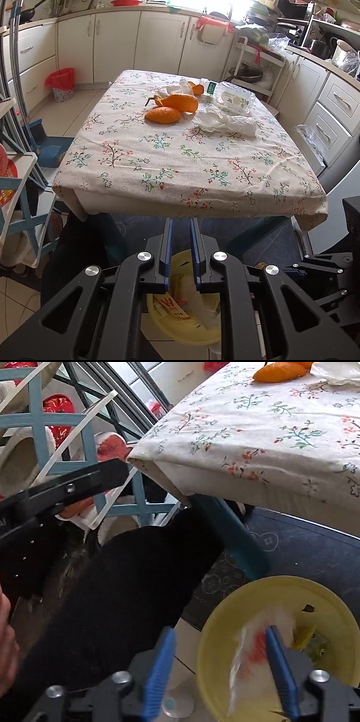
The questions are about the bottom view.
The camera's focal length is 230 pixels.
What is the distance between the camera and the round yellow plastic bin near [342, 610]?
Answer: 211mm
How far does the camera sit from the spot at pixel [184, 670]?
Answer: 540mm
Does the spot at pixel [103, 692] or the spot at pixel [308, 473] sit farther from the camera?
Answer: the spot at pixel [308, 473]
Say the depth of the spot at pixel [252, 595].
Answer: 303mm
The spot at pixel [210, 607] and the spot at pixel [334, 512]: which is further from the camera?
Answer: the spot at pixel [210, 607]
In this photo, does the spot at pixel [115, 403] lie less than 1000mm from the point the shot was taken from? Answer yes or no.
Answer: yes
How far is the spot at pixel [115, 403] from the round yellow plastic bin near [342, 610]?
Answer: 725mm
